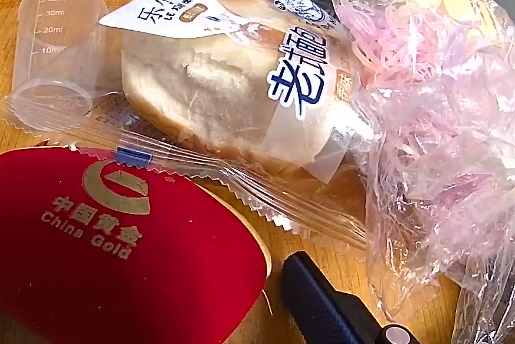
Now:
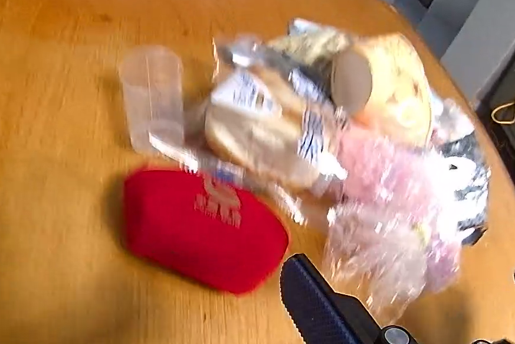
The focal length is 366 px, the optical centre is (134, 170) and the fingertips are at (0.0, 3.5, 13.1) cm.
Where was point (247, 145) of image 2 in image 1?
[186, 96]
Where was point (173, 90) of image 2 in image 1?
[80, 33]
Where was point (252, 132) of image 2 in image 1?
[188, 70]
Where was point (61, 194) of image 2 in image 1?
out of view
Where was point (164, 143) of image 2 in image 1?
[46, 112]
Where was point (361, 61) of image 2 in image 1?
out of view
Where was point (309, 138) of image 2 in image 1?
[291, 70]
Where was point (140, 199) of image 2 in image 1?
out of view
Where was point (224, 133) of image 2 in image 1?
[148, 80]
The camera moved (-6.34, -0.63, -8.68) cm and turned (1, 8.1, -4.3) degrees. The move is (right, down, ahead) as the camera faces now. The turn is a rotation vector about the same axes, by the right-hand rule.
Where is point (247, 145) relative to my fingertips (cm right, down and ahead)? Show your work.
Match in image 1: (186, 96)
Lens distortion: small
Without the rotation = (186, 96) rotated by (-1, -8.1, 4.3) degrees = (139, 106)
Disparity in x = 139 − 247 = -108 px
Pixels from centre = 139 − 134 = 5 px
Depth = (focal length × move right − pixels from centre × move ahead) ÷ disparity = (366 × (-6.34) − 5 × (-8.68)) ÷ (-108) = (-2320.44 − (-43.4)) ÷ (-108) = -2277.04 ÷ (-108) = 21.1 cm
Right of the camera ≈ 6.7 cm
Down from the camera ≈ -1.5 cm
From the fingertips = (right, down, depth) − fingertips = (6.7, -1.5, 21.1) − (0.0, 3.5, 13.1) = (6.7, -5.0, 8.0) cm
If I closed now, would that point be between the fingertips? no
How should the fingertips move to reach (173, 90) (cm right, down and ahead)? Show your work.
Match in image 1: (80, 33)
Lens distortion: small
Without the rotation = (80, 33) rotated by (-1, -8.1, 4.3) degrees = (37, 31)
Disparity in x = 37 − 173 = -136 px
Pixels from centre = 37 − 134 = -97 px
Depth = (focal length × move right − pixels from centre × move ahead) ÷ disparity = (366 × (-6.34) − (-97) × (-8.68)) ÷ (-136) = (-2320.44 − 841.96) ÷ (-136) = -3162.4 ÷ (-136) = 23.3 cm
Right of the camera = (x − centre x) × depth ÷ focal length = (173 − 134) × 23.3 ÷ 366 = 2.5 cm
Down from the camera = (y − centre y) × depth ÷ focal length = (90 − 170) × 23.3 ÷ 366 = -5.1 cm
From the fingertips = (right, down, depth) − fingertips = (2.5, -5.1, 23.3) − (0.0, 3.5, 13.1) = (2.5, -8.6, 10.2) cm
If I closed now, would that point be between the fingertips? no
